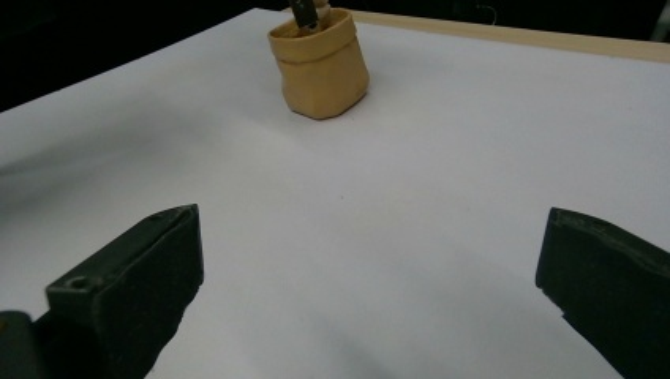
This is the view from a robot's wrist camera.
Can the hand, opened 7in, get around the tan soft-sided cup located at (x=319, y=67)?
yes
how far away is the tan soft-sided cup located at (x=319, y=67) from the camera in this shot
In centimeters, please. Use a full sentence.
The camera sees the tan soft-sided cup located at (x=319, y=67) at a depth of 28.9cm.
